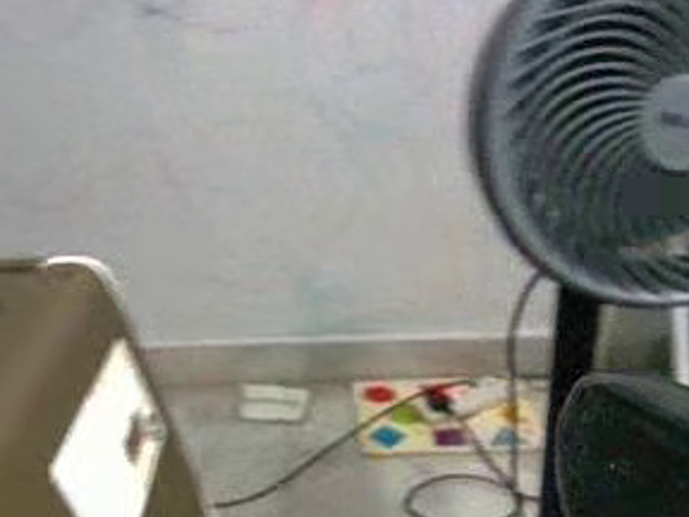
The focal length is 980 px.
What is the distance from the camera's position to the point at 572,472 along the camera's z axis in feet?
0.34

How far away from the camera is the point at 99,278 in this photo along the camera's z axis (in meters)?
0.41

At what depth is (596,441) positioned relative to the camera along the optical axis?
98mm

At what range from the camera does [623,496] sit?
0.307 feet

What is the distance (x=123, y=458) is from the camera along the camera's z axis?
0.37 metres

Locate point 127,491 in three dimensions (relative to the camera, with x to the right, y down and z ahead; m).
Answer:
(-0.084, 0.091, 0.363)

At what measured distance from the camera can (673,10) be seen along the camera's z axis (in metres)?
0.67

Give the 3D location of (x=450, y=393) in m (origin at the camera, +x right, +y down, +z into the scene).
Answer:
(0.164, 0.217, 1.567)

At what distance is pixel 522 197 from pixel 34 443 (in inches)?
17.68

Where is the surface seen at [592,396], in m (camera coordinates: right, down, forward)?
(0.024, 0.014, 0.101)

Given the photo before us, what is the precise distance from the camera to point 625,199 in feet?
2.28

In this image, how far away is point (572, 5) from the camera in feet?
2.16

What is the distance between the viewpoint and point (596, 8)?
661 millimetres
